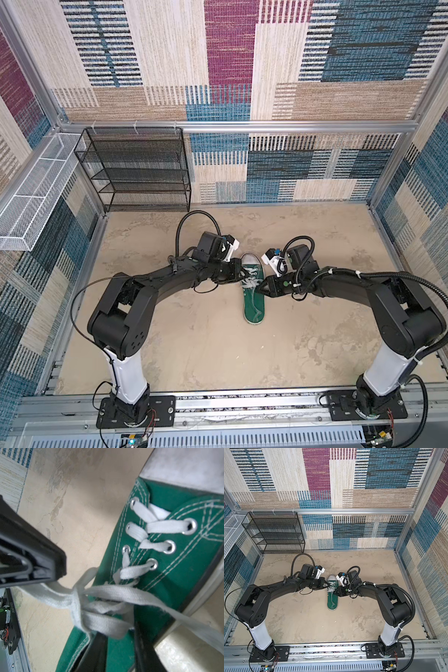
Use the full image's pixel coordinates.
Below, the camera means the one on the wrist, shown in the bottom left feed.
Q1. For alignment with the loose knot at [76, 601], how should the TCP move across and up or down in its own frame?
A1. left by 0.026 m, up by 0.031 m

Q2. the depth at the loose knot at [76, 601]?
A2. approximately 0.078 m

